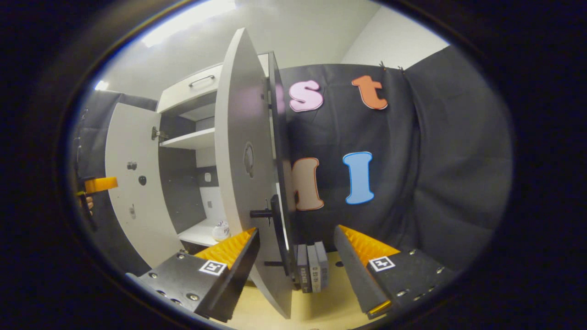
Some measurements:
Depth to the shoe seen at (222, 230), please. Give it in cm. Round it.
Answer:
50 cm.
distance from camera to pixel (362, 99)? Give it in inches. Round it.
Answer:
28 in.
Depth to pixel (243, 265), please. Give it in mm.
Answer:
85 mm.
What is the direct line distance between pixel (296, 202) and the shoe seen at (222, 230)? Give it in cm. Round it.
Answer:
42 cm.
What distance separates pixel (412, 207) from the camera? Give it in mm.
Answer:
670 mm.
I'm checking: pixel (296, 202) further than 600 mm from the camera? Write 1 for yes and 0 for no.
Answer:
1
